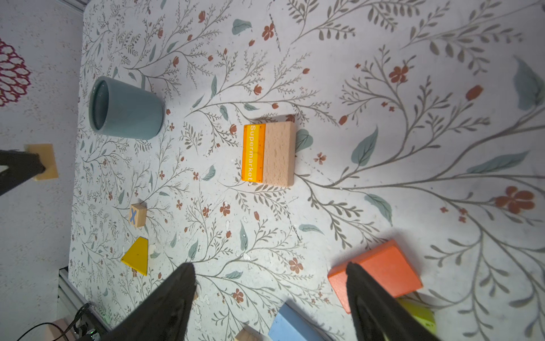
Which side of the red-orange block at [385, 262] is the inner side, facing the teal cup, in the image, left or right? Answer in JSON.

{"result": "left"}

Suppose the picture is reflected across a vertical line. Would the teal cup then sit to the right or left of the red-orange block at [385, 262]? Answer in JSON.

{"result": "right"}

Suppose you tipped the photo onto its side so its top edge faced right. Which of the plain natural wood block at [138, 211] or the teal cup would sit nearer the left edge? Answer in JSON.

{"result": "the plain natural wood block"}

Judging sizes from this photo as if everything were the same distance away, would you overestimate or underestimate the size of the red-orange block at [385, 262] relative to the plain natural wood block at [138, 211]? Answer in JSON.

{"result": "overestimate"}

